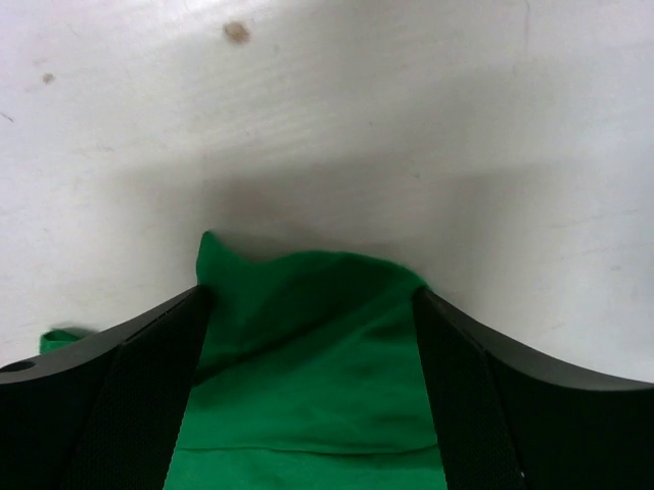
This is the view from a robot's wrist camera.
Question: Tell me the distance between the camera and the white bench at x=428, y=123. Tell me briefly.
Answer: 11.5cm from the camera.

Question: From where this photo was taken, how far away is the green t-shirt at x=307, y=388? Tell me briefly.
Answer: Its depth is about 16.9cm.

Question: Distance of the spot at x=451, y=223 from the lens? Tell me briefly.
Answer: 13.3cm.

